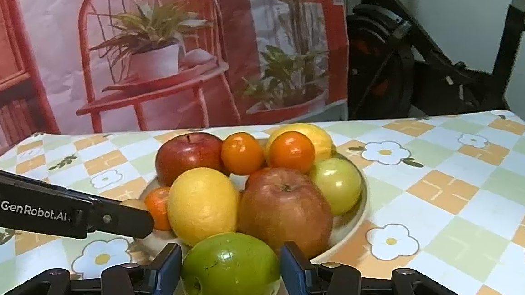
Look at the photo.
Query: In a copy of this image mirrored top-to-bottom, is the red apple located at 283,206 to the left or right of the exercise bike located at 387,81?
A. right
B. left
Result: B.
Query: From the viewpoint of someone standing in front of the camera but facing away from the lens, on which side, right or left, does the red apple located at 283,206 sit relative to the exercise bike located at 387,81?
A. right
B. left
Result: B.
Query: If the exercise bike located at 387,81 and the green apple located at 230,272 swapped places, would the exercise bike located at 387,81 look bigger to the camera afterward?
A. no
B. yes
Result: B.
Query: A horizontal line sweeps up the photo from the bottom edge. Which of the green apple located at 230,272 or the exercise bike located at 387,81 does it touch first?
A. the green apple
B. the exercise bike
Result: A.
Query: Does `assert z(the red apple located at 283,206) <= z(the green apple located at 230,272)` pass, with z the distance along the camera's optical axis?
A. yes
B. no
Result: B.
